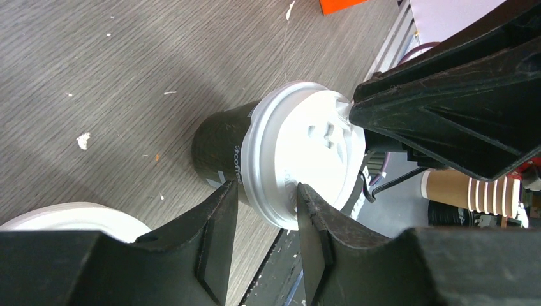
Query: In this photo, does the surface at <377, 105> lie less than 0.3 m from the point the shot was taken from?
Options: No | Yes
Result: Yes
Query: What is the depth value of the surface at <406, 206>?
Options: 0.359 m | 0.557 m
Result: 0.557 m
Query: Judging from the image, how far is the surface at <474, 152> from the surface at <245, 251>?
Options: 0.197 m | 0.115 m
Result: 0.197 m
